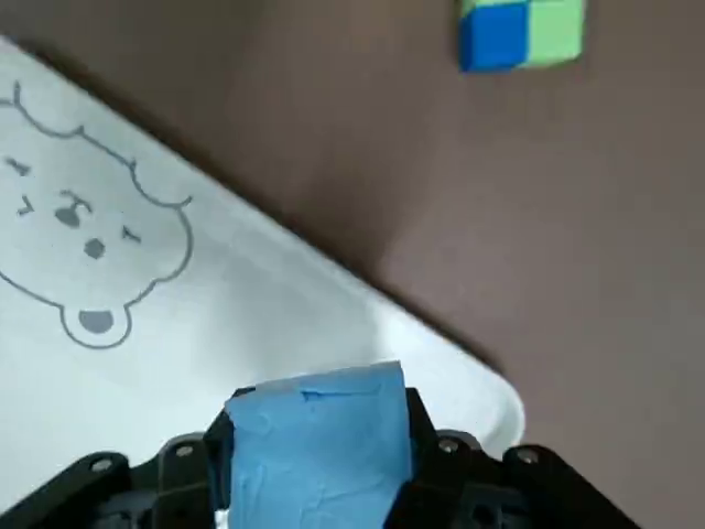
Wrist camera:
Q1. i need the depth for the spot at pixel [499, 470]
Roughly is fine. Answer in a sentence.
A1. In camera coordinates, the spot at pixel [499, 470] has a depth of 0.10 metres.

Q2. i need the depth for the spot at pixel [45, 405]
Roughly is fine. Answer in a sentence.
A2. In camera coordinates, the spot at pixel [45, 405] has a depth of 0.20 metres.

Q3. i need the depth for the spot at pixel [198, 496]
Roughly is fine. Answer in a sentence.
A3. In camera coordinates, the spot at pixel [198, 496] has a depth of 0.09 metres.

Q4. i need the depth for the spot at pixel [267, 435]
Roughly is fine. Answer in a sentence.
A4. In camera coordinates, the spot at pixel [267, 435] has a depth of 0.12 metres.

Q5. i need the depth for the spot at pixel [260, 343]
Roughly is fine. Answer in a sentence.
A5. In camera coordinates, the spot at pixel [260, 343] has a depth of 0.19 metres.

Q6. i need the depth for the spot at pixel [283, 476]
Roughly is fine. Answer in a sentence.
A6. In camera coordinates, the spot at pixel [283, 476] has a depth of 0.12 metres.

